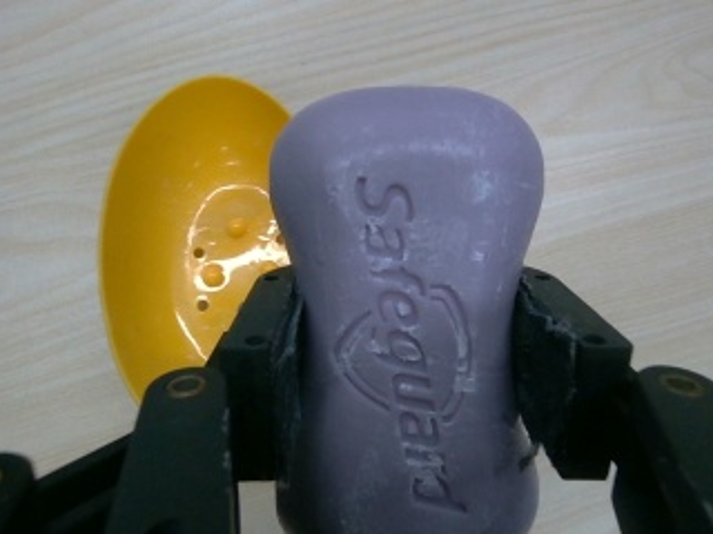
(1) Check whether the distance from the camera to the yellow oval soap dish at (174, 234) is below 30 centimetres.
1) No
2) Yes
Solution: 2)
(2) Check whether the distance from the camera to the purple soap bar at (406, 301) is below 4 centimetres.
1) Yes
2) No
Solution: 2)
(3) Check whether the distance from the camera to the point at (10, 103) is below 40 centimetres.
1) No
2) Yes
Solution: 2)
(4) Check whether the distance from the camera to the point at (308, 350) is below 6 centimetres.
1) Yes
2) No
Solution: 2)
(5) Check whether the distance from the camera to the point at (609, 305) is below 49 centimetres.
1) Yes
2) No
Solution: 1)
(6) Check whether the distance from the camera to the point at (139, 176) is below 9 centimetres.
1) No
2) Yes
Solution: 1)
